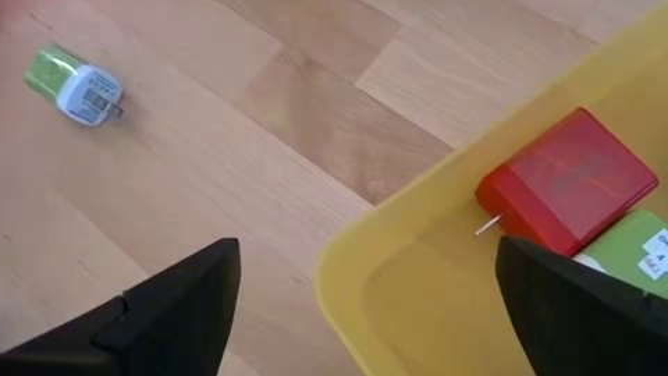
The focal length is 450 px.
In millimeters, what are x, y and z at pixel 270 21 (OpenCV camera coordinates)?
(-37, -96, 261)

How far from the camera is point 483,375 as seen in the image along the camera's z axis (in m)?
0.191

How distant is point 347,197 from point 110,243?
12.2 cm

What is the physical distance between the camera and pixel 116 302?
0.072 metres

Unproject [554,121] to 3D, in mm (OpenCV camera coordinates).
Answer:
(100, -30, 205)

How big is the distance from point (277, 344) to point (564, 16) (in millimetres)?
224

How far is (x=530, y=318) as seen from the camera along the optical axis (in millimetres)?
92

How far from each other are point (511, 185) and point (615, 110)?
0.084m

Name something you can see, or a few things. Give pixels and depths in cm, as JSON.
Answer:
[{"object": "red block", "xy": [567, 190], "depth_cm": 18.3}]

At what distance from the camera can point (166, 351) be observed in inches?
2.75

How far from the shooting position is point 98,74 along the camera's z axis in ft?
0.762

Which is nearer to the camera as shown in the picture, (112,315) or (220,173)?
(112,315)

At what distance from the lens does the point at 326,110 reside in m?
0.239

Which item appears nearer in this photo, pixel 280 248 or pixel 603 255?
pixel 603 255

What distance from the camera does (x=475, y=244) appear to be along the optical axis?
20.9 cm

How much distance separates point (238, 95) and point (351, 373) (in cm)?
15.3

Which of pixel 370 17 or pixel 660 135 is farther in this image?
pixel 370 17

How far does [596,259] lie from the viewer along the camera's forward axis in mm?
170
